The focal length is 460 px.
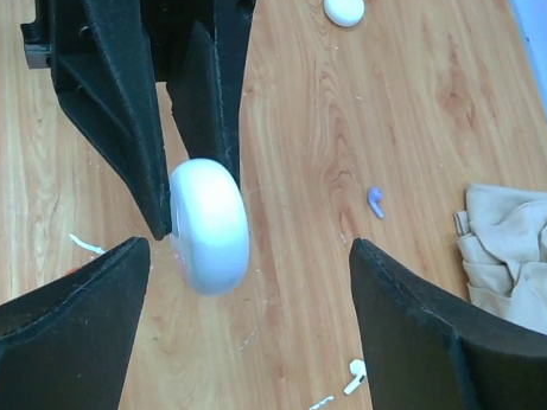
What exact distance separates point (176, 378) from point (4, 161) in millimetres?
230

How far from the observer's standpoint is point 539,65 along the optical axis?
656 millimetres

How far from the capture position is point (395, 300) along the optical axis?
0.100 m

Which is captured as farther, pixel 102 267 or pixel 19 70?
pixel 19 70

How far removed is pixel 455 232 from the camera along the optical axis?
1.718 feet

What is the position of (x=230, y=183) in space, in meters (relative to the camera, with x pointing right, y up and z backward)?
(-0.015, 0.008, -0.160)

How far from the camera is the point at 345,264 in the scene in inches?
18.33

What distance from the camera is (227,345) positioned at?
406 millimetres

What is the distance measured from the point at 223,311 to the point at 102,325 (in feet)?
1.020

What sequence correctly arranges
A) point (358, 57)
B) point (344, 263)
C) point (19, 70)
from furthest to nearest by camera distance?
point (358, 57), point (344, 263), point (19, 70)

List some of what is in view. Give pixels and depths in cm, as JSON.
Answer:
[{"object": "case", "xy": [209, 224], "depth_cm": 15.3}, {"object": "white earbud", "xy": [355, 375], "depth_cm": 43.7}, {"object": "purple earbud", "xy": [375, 202], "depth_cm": 49.2}]

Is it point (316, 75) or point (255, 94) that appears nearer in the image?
point (255, 94)

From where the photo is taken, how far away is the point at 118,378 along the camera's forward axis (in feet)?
0.395

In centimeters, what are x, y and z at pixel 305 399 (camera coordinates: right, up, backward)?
(2.9, -17.5, -41.9)

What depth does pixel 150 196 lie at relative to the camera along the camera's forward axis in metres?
0.167

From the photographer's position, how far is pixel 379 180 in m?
0.504

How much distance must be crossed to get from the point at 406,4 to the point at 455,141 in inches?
7.50
